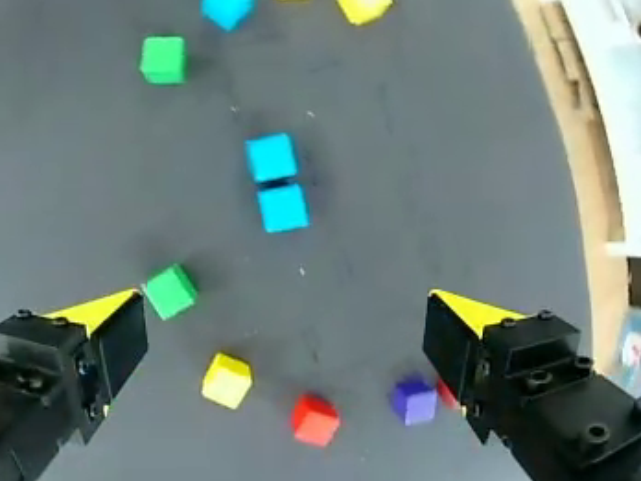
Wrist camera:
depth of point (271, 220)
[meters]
0.287 m
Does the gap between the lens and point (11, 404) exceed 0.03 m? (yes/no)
yes
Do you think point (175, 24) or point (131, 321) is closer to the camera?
point (131, 321)
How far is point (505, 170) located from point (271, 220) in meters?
0.242 m
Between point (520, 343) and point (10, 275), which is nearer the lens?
point (520, 343)
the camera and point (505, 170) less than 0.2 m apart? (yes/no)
no
